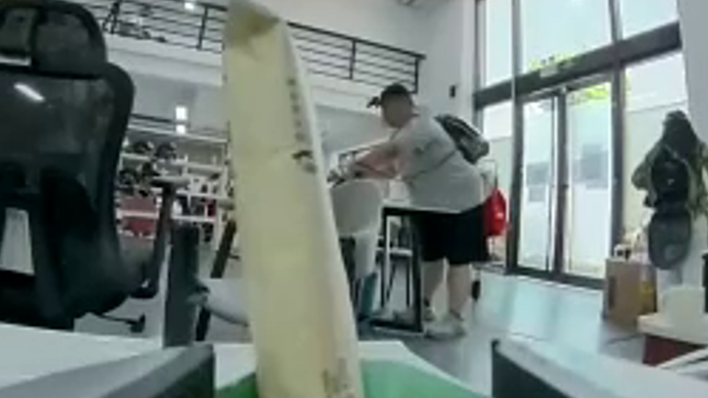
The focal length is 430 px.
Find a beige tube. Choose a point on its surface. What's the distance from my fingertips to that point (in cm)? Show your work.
Where the fingertips would meet: pixel (384, 341), depth ~ 11.0 cm
Beige tube: pixel (291, 268), depth ~ 10.9 cm
Forward = object depth - fingertip depth = 10.9 - 11.0 = -0.1 cm
Right of the fingertips ~ -2.5 cm
Down from the fingertips ~ -2.1 cm
Total distance = sqrt(forward**2 + right**2 + down**2) = sqrt((-0.1)**2 + (-2.5)**2 + (-2.1)**2) = 3.3 cm
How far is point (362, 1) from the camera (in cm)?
665.8
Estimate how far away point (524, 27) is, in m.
5.567
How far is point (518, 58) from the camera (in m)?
5.621
